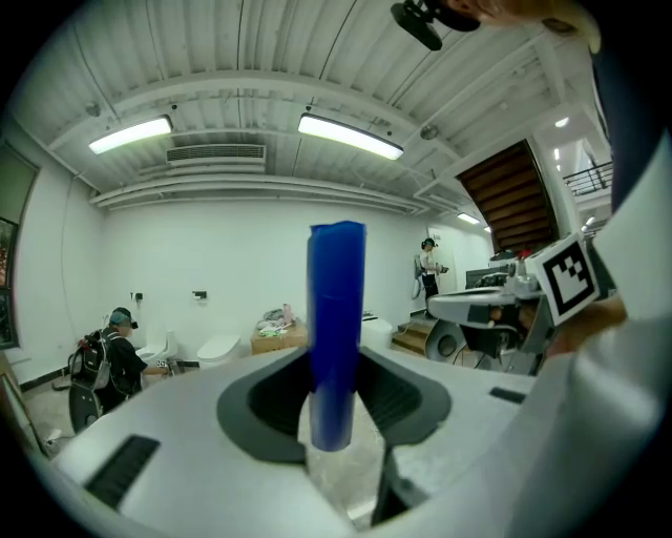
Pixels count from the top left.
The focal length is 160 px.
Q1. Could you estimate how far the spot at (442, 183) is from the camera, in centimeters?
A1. 219.1 centimeters

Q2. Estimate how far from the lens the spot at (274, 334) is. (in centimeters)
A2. 142.4 centimeters

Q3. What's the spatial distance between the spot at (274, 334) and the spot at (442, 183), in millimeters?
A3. 3293 millimeters

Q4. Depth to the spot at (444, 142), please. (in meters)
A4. 1.446 meters

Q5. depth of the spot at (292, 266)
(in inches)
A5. 89.3 inches

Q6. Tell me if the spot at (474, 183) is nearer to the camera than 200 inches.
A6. yes

